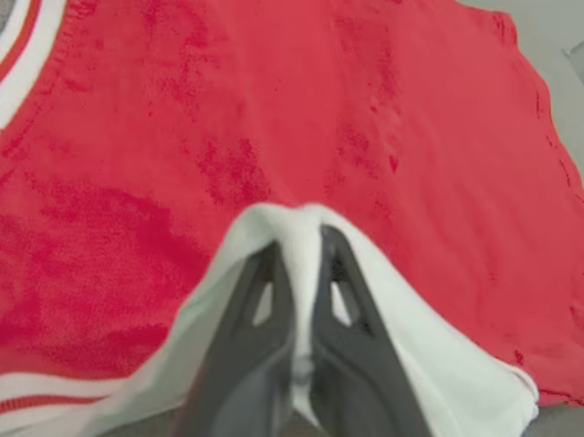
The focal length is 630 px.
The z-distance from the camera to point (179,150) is 20.7 centimeters.
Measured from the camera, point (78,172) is 18.4 centimeters away.
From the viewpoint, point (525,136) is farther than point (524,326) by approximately 11.2 centimeters.
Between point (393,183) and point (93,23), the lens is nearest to point (93,23).
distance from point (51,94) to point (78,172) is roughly 2.8 centimeters
